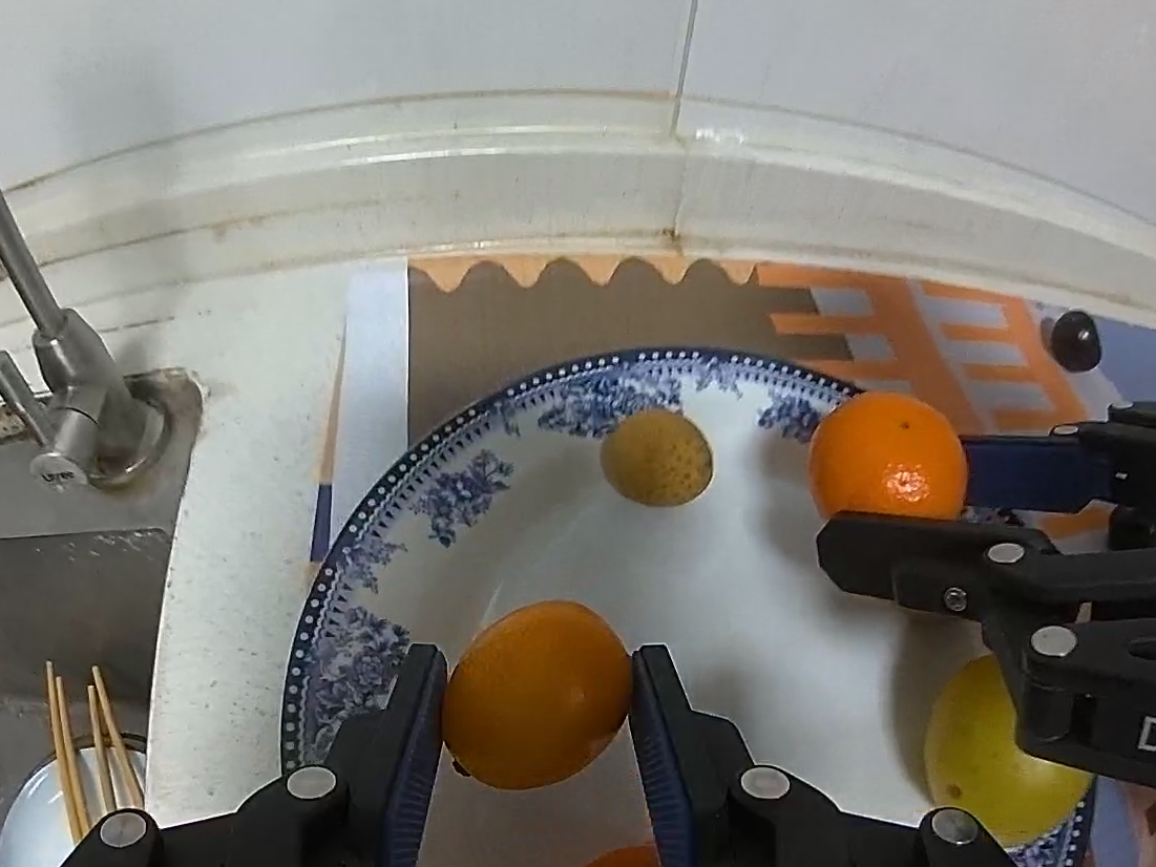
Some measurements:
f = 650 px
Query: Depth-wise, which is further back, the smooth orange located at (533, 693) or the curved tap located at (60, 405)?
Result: The curved tap.
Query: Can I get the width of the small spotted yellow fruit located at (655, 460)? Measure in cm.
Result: 2.8 centimeters.
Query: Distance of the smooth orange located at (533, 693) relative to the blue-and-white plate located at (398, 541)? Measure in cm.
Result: 6.5 centimeters.
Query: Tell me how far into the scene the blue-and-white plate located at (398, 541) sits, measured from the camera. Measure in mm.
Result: 156 millimeters.
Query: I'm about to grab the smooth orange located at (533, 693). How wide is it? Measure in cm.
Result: 3.7 centimeters.
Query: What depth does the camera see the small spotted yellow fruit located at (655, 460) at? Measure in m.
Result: 0.160 meters.
